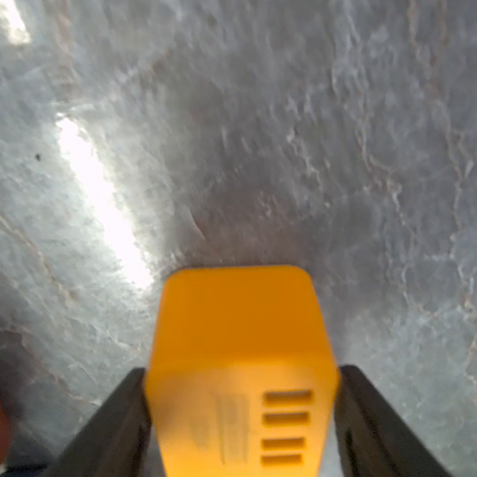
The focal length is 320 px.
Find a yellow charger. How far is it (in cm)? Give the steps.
Location: (241, 374)
Edge pixels: (145, 378), (338, 378)
Size in pixels = 338 - 145 = 193 px
Physical size: about 4.8 cm
Depth = focal length * physical size / size in pixels = 320 * 4.8 / 193 = 8.0 cm
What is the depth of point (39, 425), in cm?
14.1
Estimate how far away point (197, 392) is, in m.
0.079
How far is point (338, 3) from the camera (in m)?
0.068
